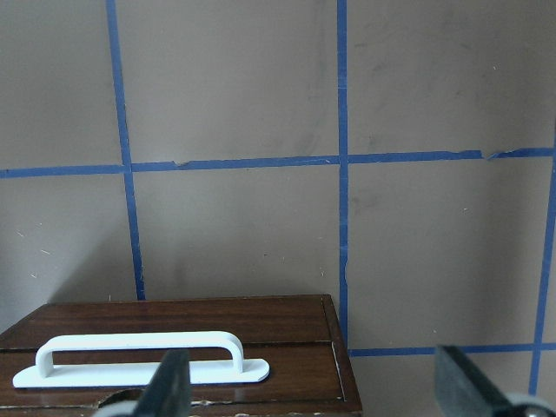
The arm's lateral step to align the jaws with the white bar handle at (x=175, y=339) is 9.9 centimeters left.
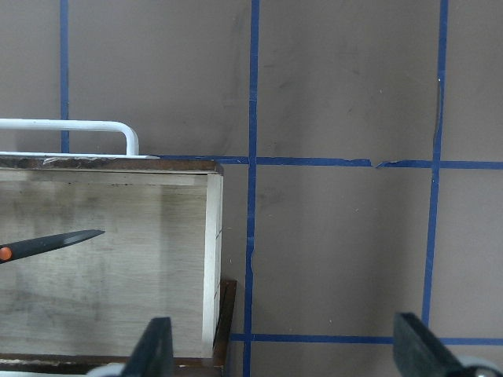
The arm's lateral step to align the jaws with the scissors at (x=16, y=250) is 20.3 centimeters left.
